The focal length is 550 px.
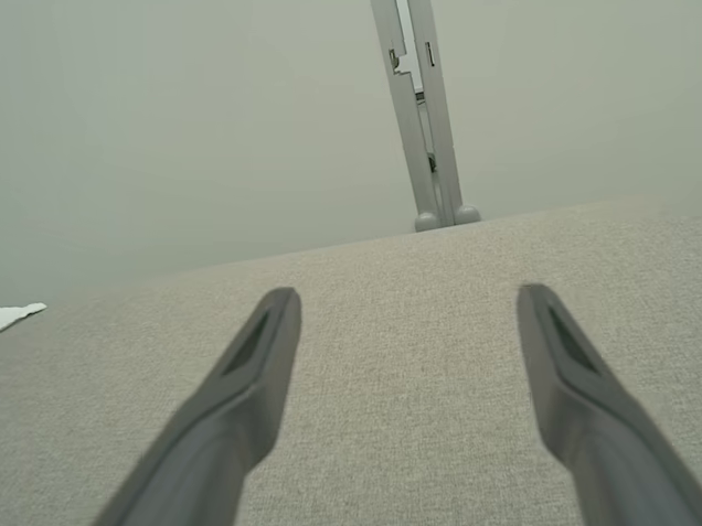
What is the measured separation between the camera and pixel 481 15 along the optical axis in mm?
753

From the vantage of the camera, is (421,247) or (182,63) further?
(182,63)

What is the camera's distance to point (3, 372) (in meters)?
0.475

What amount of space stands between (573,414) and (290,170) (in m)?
0.853

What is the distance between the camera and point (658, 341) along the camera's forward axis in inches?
11.90

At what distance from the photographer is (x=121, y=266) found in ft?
3.415

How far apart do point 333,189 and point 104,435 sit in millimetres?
612

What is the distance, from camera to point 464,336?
1.145 feet

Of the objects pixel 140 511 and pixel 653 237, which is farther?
pixel 653 237

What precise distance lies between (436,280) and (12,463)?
312mm

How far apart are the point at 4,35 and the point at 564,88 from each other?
0.863 m

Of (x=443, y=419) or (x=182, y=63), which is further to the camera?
(x=182, y=63)

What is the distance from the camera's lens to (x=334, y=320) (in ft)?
1.333

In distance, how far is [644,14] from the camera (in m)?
0.711

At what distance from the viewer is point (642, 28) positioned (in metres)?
0.719

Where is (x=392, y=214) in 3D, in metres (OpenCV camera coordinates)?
(0.072, -0.081, 0.915)

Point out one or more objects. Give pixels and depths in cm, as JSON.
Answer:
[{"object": "grey post", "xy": [412, 85], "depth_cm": 81.4}, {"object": "pale wall", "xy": [125, 29], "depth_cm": 83.7}]

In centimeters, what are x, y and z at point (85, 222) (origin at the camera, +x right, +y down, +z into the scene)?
(-47.3, -7.3, 100.6)
